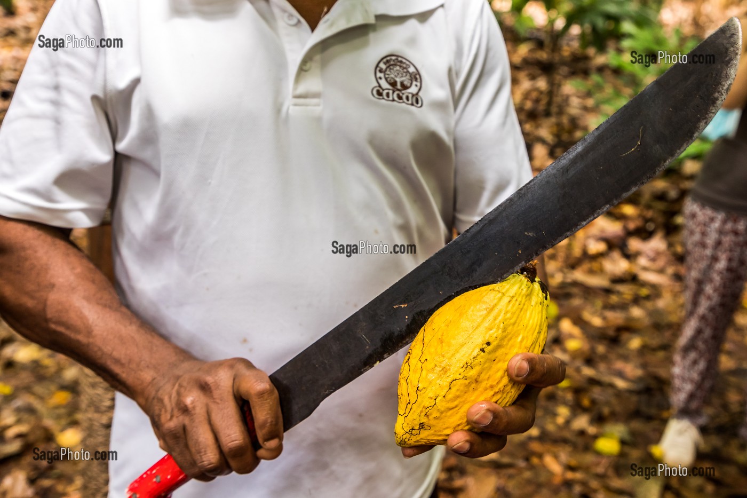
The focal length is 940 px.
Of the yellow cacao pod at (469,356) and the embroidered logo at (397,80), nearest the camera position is the yellow cacao pod.
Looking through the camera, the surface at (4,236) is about 83.8 centimetres away.
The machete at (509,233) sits 76.9 centimetres from the camera.
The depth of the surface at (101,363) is 84.9 centimetres.
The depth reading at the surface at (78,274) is 85.4 centimetres.
